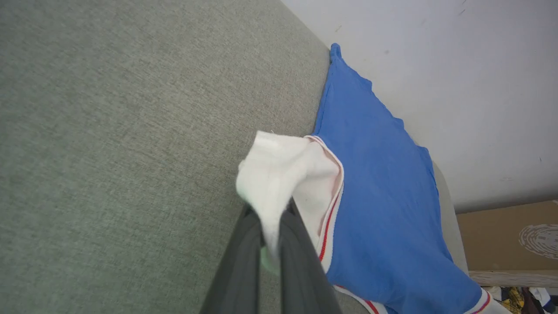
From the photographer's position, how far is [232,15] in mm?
238

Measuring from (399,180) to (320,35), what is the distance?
15.20 inches

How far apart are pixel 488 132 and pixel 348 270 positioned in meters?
0.733

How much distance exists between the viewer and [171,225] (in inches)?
5.62

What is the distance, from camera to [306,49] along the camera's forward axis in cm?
32.2

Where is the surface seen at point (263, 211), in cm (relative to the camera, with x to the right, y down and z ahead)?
(-0.5, 2.1, 7.7)

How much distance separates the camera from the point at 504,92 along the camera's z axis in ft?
1.711

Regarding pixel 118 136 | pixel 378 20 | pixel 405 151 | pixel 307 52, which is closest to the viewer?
pixel 118 136

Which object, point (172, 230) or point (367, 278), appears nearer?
point (172, 230)

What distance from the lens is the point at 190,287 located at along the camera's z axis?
143 mm

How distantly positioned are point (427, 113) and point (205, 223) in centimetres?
70.0

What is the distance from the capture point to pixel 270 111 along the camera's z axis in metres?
0.216

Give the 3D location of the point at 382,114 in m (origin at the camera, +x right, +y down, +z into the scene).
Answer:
(0.187, -0.067, 0.385)

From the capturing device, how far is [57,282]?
0.108 meters

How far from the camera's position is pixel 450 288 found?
10.27 inches

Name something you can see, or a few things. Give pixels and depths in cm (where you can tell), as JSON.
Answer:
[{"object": "sleeve", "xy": [284, 175]}, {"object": "pale wall", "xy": [435, 65], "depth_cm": 51.6}]

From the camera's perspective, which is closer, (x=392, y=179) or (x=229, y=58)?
(x=229, y=58)

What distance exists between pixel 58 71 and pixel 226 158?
0.119 m
